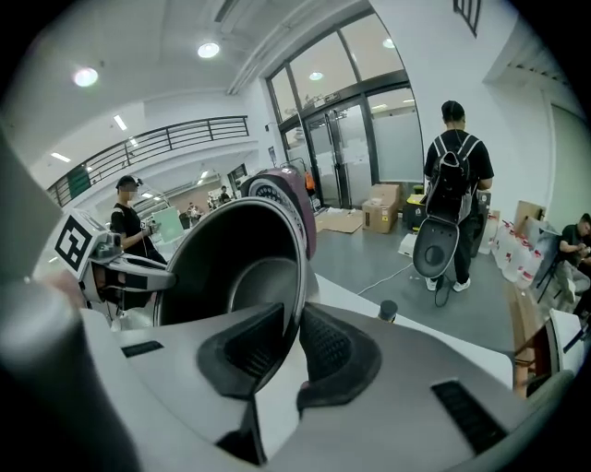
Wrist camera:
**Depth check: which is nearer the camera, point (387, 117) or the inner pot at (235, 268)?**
the inner pot at (235, 268)

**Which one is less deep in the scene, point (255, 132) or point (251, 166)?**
point (255, 132)

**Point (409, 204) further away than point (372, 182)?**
nope

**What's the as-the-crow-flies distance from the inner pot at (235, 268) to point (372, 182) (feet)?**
10.5 ft

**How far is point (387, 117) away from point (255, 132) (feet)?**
12.7 ft

